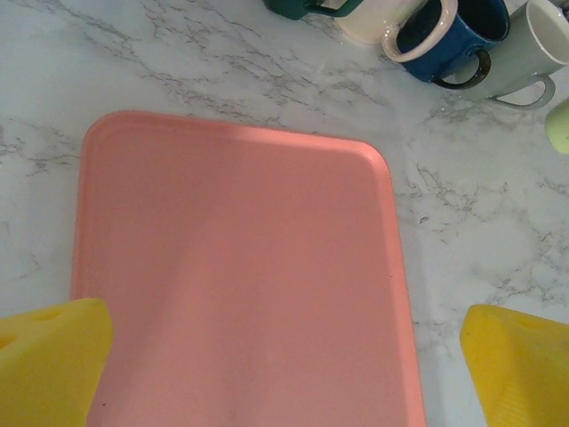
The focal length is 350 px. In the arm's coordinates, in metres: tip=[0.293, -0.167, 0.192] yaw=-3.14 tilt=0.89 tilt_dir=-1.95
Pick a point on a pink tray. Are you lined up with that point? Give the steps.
Pink tray: pixel (237, 246)
Where the gripper would land if lowered vertically: (186, 316)
Offset right in the picture: about 0.035 m
Offset up in the picture: about 0.054 m
Picture right, in the arm's axes = (cos(yaw), sin(yaw)) = (cos(-3.14), sin(-3.14)) = (-1.000, -0.002)
Picture up, in the arm's axes = (-sin(yaw), cos(yaw)) = (0.002, -1.000)
Move = offset right * picture right + offset up * picture up = 0.035 * (-1.000, -0.002) + 0.054 * (0.002, -1.000) = (-0.035, -0.054) m
New position = tip + move = (0.293, -0.167) + (-0.035, -0.054) = (0.258, -0.221) m
Distance to move = sqrt((-0.035)^2 + (-0.054)^2) = 0.064 m
Lined up (within 0.02 m)? 0.064 >= 0.02, so no
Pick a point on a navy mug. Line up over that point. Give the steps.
Navy mug: pixel (473, 15)
Where the gripper would land if lowered vertically: (186, 316)
Offset right in the picture: about 0.271 m
Offset up in the picture: about 0.324 m
Picture right, in the arm's axes = (cos(yaw), sin(yaw)) = (cos(-3.14), sin(-3.14)) = (-1.000, -0.002)
Picture up, in the arm's axes = (-sin(yaw), cos(yaw)) = (0.002, -1.000)
Move = offset right * picture right + offset up * picture up = 0.271 * (-1.000, -0.002) + 0.324 * (0.002, -1.000) = (-0.270, -0.325) m
New position = tip + move = (0.293, -0.167) + (-0.270, -0.325) = (0.023, -0.492) m
Distance to move = sqrt((-0.270)^2 + (-0.325)^2) = 0.423 m
Already lined up (within 0.02 m)? 0.423 >= 0.02, so no
